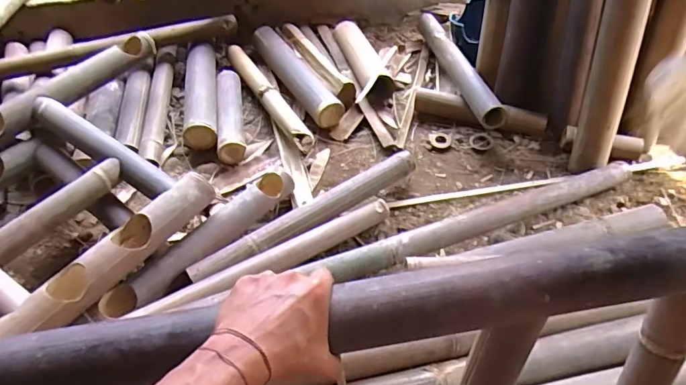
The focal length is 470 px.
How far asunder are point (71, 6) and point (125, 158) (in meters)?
0.85

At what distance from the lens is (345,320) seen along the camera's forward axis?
0.41 m

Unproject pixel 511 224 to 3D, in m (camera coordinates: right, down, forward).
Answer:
(0.354, 0.067, 0.993)

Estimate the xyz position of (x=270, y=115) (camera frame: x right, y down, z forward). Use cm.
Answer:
(-19.3, -20.4, 125.2)

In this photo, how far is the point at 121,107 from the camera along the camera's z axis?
4.138 ft

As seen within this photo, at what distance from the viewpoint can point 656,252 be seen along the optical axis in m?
0.44

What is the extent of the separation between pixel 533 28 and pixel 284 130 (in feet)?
2.17

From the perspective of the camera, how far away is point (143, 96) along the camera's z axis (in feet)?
4.26

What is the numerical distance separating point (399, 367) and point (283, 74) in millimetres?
937

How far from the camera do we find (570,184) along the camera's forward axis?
1.01 metres

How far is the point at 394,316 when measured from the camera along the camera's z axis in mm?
414

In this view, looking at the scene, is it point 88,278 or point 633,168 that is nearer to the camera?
point 88,278

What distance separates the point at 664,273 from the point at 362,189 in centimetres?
65.5

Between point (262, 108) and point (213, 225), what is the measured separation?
1.535 ft

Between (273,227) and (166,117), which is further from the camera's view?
(166,117)

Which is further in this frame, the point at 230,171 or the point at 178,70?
the point at 178,70

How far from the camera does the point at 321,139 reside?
4.086ft

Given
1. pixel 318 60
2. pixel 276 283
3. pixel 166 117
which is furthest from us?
pixel 318 60

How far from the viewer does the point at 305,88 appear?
132.0 centimetres

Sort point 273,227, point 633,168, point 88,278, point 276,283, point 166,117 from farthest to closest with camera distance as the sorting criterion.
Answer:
point 166,117 > point 633,168 > point 273,227 > point 88,278 > point 276,283

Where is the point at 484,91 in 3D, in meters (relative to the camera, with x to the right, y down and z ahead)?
(0.350, -0.250, 1.167)

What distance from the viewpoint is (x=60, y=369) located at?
15.19 inches

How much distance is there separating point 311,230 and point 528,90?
0.71 metres
